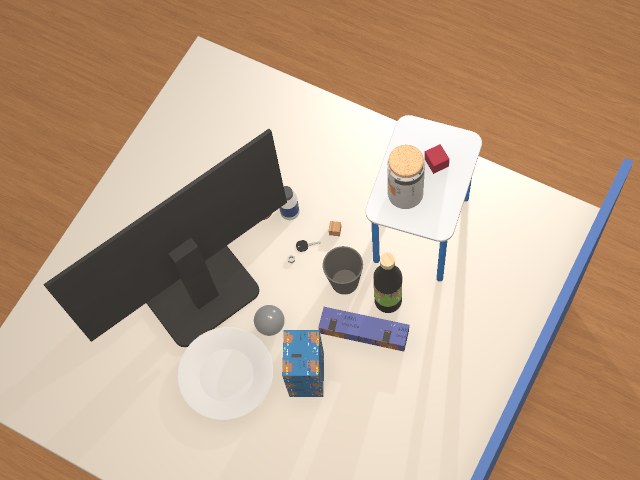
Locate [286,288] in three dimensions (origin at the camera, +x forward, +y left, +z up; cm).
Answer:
(233.1, 7.4, -10.7)

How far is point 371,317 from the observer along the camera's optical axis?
7.379 feet

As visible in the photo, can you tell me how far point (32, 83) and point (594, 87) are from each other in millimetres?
1747

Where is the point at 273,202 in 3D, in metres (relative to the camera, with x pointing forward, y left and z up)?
(2.211, 0.098, 0.079)

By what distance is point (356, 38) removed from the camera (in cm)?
332.1

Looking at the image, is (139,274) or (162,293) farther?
(162,293)

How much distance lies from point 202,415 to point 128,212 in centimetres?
52.5

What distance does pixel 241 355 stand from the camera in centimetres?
227.1

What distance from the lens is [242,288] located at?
2327 millimetres

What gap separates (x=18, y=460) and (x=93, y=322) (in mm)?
937

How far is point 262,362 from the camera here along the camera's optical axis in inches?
88.64

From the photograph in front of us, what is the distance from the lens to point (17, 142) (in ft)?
10.657

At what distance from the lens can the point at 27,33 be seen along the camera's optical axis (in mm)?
3411

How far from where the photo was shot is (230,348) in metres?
2.278

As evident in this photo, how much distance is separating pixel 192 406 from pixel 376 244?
517 mm

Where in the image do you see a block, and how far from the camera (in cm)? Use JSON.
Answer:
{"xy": [436, 158], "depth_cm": 210.5}

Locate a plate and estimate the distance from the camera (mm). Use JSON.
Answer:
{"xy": [225, 373], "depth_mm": 2257}

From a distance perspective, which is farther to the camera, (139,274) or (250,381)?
(250,381)

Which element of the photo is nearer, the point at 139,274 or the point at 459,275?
the point at 139,274
